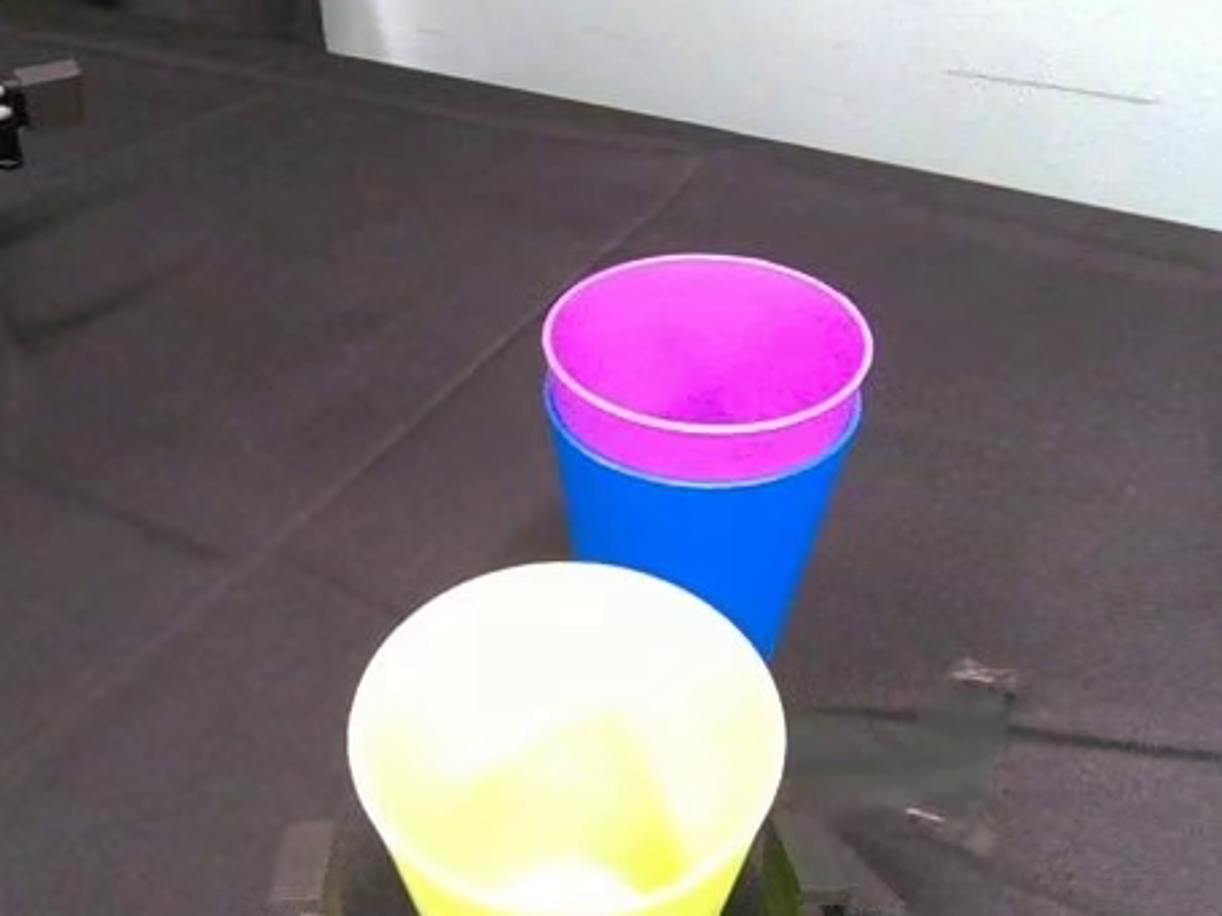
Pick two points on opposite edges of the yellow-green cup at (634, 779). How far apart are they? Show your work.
True size ≈ 5.9 cm
Edge pixels: (409, 892), (779, 707)
Size in pixels = √((779 - 409)² + (892 - 707)²) = 414 px
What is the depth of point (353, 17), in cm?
96.7
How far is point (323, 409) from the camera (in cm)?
36.1
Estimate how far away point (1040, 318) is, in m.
0.377
